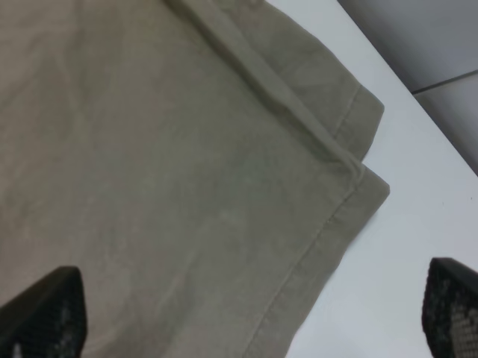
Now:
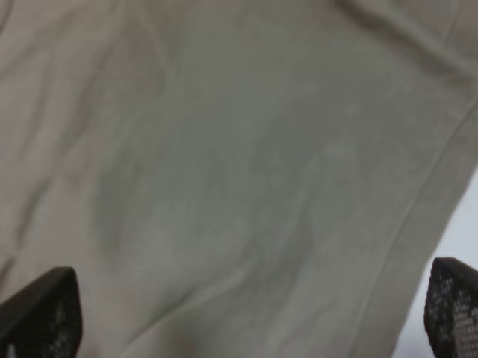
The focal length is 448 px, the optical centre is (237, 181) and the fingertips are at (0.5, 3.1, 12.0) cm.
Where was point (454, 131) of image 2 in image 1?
[332, 214]
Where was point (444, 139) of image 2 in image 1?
[322, 220]
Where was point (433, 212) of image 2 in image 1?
[307, 285]
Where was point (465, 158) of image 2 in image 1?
[339, 240]
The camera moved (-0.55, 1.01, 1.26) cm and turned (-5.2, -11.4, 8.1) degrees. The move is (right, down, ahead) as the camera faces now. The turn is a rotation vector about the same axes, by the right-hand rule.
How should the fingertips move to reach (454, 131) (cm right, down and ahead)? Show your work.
Same point in image 1: (332, 214)
Lens distortion: small, but the point shifts too little to triangulate reliably
Depth by eye ~ 24.1 cm
Right of the camera ~ 11.5 cm
Down from the camera ~ -2.6 cm
Offset = (right, down, depth) - fingertips = (11.5, -2.6, 24.1) - (0.5, 3.1, 12.0) = (11.0, -5.7, 12.1) cm
Is that point where the fingertips would close? no
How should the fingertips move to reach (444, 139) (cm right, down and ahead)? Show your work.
Same point in image 1: (322, 220)
Lens distortion: small, but the point shifts too little to triangulate reliably
Depth by eye ~ 24.0 cm
Right of the camera ~ 10.9 cm
Down from the camera ~ -2.2 cm
Offset = (right, down, depth) - fingertips = (10.9, -2.2, 24.0) - (0.5, 3.1, 12.0) = (10.4, -5.3, 12.0) cm
Is that point where the fingertips would close? no
